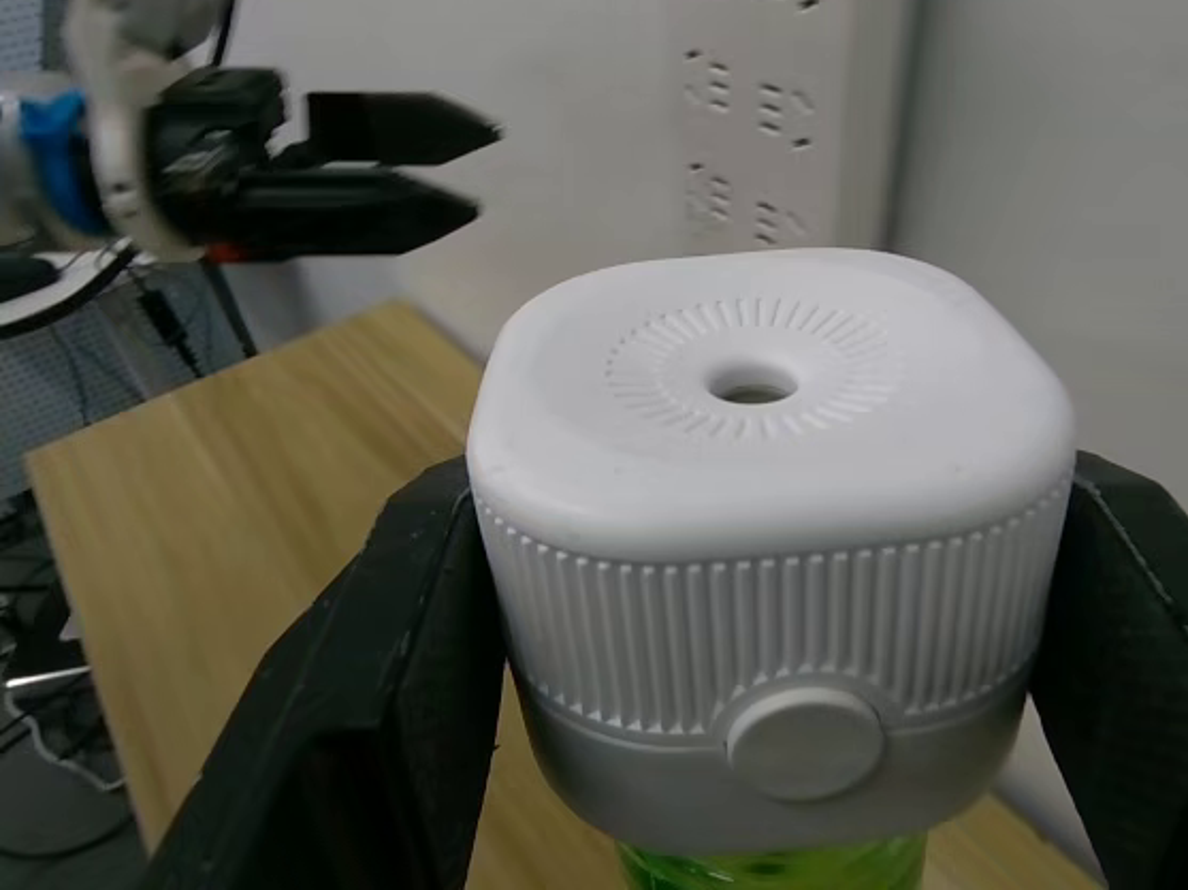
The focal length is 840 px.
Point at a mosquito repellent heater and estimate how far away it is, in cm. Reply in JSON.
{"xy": [766, 506], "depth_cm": 6.4}
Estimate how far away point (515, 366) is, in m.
0.084
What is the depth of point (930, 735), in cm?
7.2
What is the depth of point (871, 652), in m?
0.068
